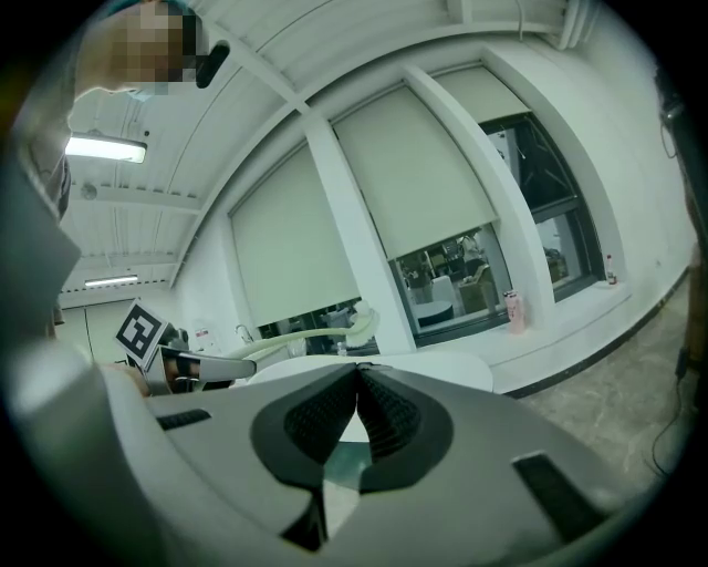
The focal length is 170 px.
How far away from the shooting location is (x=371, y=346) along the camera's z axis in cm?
145.4

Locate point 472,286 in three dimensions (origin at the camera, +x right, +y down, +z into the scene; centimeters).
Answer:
(88.0, 2.8, 110.4)

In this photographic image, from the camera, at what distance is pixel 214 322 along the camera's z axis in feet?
6.882

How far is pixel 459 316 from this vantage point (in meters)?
1.165

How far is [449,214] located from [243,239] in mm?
2171

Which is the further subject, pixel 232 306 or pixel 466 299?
pixel 232 306

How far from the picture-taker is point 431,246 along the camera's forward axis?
1.082m

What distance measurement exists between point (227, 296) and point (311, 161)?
183.5 centimetres

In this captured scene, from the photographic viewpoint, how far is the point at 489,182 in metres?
0.761

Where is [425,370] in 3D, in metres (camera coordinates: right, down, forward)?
(0.393, 0.495, 0.839)

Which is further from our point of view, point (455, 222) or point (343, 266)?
point (343, 266)

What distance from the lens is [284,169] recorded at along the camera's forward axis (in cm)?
146.2

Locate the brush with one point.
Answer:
(323,332)

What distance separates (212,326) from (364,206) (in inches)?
111.40

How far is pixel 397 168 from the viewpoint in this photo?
105.0 centimetres

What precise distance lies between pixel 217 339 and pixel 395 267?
2.825 m

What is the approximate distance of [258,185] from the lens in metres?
1.635

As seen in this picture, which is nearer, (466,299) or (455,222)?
(455,222)
